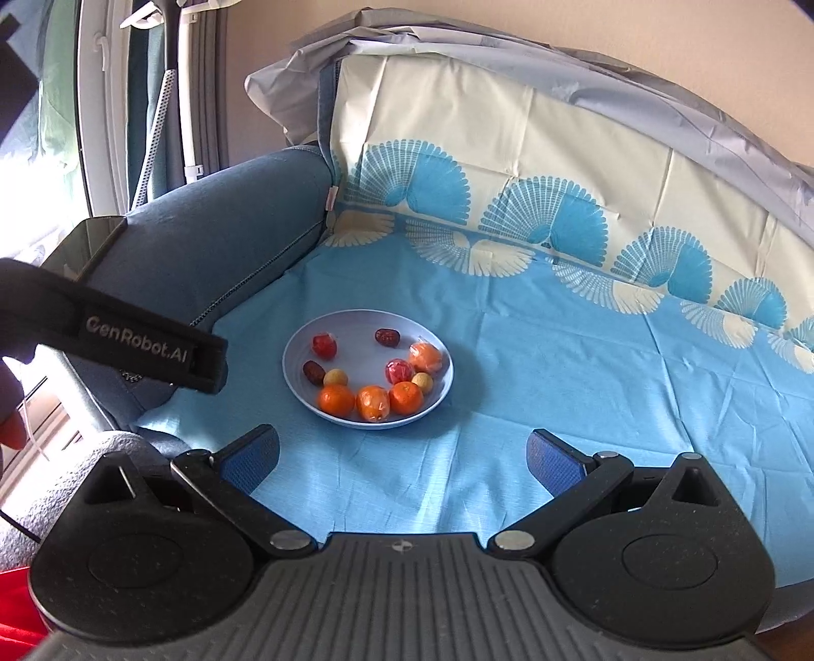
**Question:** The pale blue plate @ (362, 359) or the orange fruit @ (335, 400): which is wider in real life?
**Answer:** the pale blue plate

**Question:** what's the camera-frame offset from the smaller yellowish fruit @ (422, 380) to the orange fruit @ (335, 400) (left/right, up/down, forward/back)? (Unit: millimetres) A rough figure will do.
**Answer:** left by 90mm, then down by 16mm, then back by 48mm

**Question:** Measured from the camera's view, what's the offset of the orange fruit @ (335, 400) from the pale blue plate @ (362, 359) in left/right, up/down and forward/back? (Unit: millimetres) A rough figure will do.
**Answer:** left by 19mm, then down by 37mm, then back by 91mm

